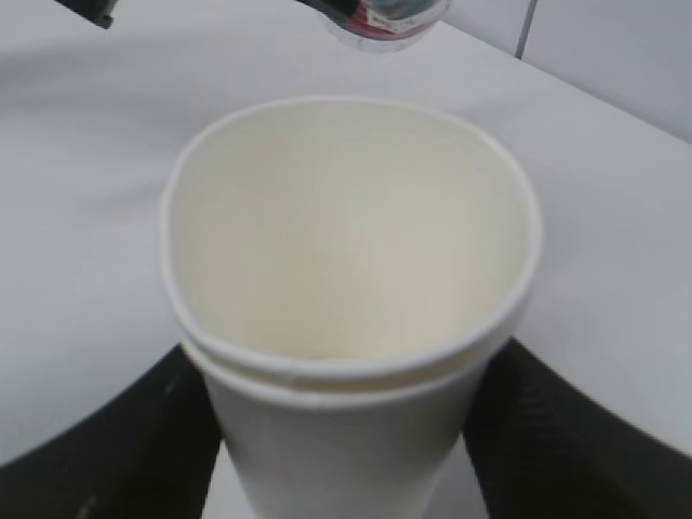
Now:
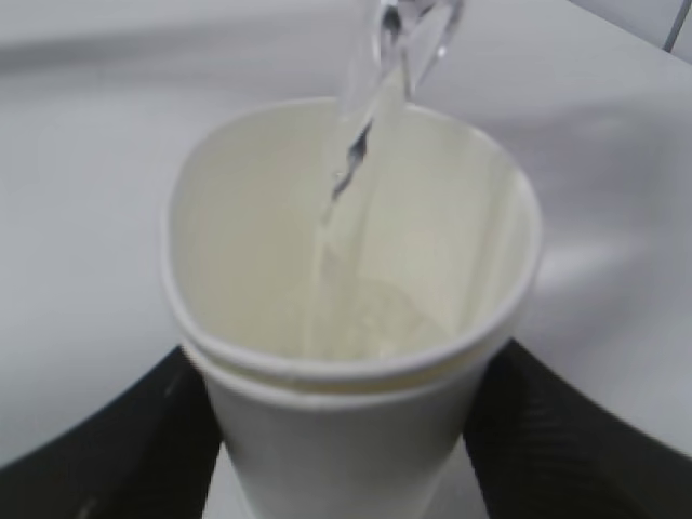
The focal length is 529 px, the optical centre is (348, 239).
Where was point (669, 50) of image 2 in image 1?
[520, 56]
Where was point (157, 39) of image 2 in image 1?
[16, 64]
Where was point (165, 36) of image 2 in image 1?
[26, 60]
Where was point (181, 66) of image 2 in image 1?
[43, 91]
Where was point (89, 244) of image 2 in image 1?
out of view
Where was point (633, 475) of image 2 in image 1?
on the gripper
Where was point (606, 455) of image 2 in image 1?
on the gripper
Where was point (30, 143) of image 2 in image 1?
out of view
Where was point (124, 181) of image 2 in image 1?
out of view
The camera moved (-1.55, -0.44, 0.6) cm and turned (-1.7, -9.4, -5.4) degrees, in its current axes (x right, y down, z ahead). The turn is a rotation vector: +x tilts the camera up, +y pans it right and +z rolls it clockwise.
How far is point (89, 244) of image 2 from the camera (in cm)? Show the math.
Match in image 1: out of view, so can't triangulate
Depth by eye ≈ 25.3 cm
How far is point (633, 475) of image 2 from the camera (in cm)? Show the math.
Match in image 1: it moves with the camera, so can't triangulate
Depth by eye ≈ 6.4 cm
